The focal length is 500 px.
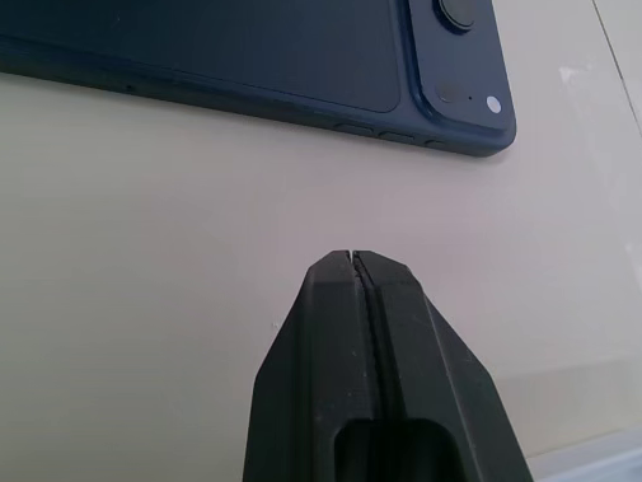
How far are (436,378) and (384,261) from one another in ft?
0.100

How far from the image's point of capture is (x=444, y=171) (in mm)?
172

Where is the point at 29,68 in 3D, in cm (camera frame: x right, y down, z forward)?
(-6.6, -3.9, 11.0)

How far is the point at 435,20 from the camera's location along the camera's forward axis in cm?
17.4

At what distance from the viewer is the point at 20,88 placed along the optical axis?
0.366 ft

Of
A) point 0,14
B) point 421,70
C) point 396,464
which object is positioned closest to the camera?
point 396,464

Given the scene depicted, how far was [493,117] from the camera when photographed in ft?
0.584

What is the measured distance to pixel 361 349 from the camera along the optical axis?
0.065m

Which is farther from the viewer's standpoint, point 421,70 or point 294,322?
point 421,70

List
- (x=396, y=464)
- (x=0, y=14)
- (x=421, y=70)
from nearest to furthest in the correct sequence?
(x=396, y=464) → (x=0, y=14) → (x=421, y=70)

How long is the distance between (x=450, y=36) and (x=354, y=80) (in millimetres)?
50

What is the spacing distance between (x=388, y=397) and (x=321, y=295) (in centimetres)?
1.9

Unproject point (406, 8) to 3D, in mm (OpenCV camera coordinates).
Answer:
(29, -79, 169)

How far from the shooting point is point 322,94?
14.3cm

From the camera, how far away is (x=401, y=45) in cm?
16.4

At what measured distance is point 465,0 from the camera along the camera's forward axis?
0.184m

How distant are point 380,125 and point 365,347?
101 mm

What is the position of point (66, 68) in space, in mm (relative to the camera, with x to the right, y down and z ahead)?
(-58, -40, 112)

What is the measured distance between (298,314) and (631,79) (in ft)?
0.852

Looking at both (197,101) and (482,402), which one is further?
(197,101)

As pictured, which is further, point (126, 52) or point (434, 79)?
point (434, 79)

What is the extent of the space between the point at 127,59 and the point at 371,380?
0.097m

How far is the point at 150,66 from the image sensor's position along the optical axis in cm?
11.9
